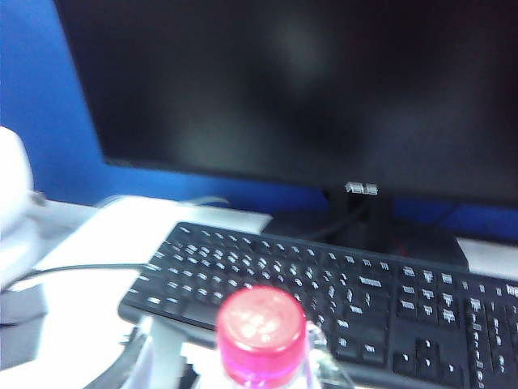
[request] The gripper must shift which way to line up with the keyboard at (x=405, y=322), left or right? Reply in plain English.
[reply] Pretty sure it's right.
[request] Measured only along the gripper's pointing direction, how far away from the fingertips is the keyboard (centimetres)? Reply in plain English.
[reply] About 18.6 centimetres along the axis.
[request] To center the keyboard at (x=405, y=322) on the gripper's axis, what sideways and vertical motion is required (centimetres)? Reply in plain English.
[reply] Shift 14.6 centimetres right and 21.8 centimetres down.
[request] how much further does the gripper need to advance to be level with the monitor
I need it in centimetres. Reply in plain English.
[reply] About 25.6 centimetres.
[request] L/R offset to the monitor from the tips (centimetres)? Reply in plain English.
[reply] Roughly 9.5 centimetres right.
